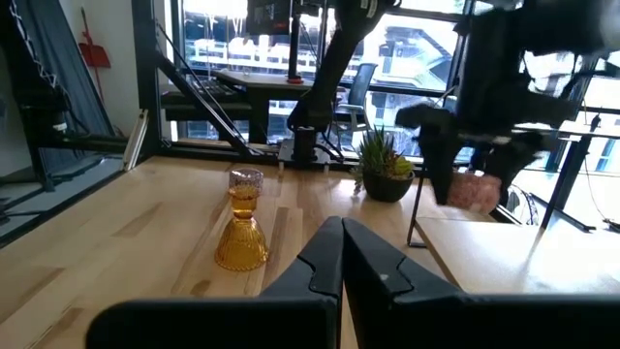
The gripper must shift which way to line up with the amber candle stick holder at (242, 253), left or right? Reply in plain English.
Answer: From what I can see, left.
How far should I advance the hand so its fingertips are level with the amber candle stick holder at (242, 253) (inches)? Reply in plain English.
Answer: Around 9.1 inches to go.
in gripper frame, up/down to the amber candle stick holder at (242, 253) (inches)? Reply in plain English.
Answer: Shift 6.6 inches down to line up.
